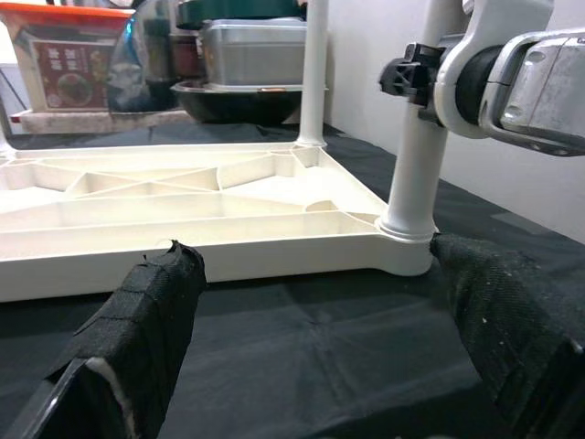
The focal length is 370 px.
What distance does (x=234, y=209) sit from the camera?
36.6cm

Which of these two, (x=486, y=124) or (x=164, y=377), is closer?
(x=164, y=377)

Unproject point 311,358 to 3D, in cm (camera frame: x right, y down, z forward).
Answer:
(0.9, 8.8, 23.6)

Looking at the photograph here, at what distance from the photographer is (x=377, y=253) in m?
0.319

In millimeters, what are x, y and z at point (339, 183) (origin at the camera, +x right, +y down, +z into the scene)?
(55, -46, 483)

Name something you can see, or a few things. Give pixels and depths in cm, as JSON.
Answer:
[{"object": "socket", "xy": [408, 252], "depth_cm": 31.2}]

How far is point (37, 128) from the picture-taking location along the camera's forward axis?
1052 millimetres

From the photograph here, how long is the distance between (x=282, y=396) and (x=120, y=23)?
1162 mm

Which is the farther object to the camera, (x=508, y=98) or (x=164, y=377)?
(x=508, y=98)

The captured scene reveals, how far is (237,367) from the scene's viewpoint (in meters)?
0.227

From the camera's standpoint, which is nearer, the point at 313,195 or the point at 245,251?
the point at 245,251

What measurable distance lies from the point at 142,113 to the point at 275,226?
1.005 meters

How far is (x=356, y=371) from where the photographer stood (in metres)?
0.227

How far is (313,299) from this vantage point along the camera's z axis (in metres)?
0.291

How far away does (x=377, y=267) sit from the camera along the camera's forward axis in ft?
1.070

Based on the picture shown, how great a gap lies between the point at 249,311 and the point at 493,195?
42.2cm

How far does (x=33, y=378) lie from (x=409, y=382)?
22.0 cm

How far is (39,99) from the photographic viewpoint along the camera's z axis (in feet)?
3.490
